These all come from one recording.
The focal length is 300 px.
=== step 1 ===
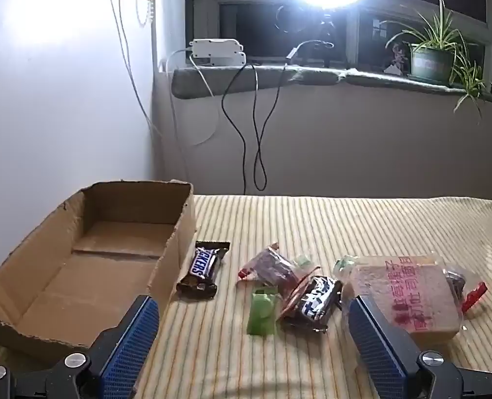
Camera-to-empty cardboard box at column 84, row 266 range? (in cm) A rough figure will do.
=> 32 centimeters.
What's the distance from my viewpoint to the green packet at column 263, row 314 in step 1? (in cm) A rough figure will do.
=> 25 centimeters.
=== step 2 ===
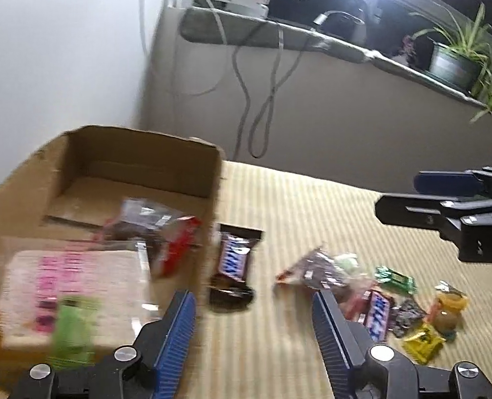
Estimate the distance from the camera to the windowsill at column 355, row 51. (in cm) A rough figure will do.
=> 59 centimeters.
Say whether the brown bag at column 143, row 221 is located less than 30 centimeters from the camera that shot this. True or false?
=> True.
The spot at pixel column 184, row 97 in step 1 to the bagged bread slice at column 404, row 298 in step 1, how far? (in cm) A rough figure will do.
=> 67 centimeters.
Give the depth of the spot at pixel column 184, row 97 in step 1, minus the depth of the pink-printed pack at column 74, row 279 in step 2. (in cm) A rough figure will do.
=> 57 centimeters.
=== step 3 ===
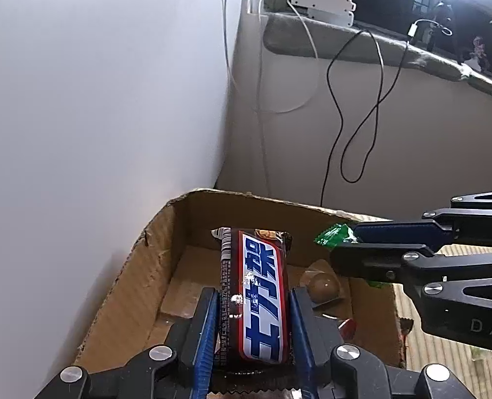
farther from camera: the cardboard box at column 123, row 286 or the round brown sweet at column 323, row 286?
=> The round brown sweet.
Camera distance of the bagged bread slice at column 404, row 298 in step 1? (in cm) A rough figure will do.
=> 22 centimeters.
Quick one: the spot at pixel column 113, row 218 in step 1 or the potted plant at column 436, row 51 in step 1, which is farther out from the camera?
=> The potted plant at column 436, row 51 in step 1.
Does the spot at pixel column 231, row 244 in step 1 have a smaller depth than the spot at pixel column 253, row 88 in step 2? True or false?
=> True.
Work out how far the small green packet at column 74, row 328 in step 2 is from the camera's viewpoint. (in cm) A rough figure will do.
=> 13 centimeters.
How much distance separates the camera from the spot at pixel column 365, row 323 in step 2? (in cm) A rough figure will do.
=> 20 centimeters.
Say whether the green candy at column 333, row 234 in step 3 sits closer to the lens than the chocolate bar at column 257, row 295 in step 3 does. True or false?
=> False.
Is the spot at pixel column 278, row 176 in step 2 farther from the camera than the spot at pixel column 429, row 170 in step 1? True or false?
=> False.
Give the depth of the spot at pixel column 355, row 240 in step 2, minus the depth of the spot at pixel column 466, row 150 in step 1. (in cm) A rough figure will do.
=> -40 centimeters.
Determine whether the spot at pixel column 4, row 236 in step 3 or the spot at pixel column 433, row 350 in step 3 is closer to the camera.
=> The spot at pixel column 4, row 236 in step 3.
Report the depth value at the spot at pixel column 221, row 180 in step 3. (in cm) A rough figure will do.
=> 72 centimeters.
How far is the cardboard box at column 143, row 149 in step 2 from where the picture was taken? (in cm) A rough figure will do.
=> 29 centimeters.
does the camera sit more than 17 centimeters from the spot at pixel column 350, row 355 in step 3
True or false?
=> False.
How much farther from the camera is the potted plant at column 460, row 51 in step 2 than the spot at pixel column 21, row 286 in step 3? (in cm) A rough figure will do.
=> 48 centimeters.
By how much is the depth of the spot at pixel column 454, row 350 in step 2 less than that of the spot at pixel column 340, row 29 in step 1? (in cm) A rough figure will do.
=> 105 centimeters.
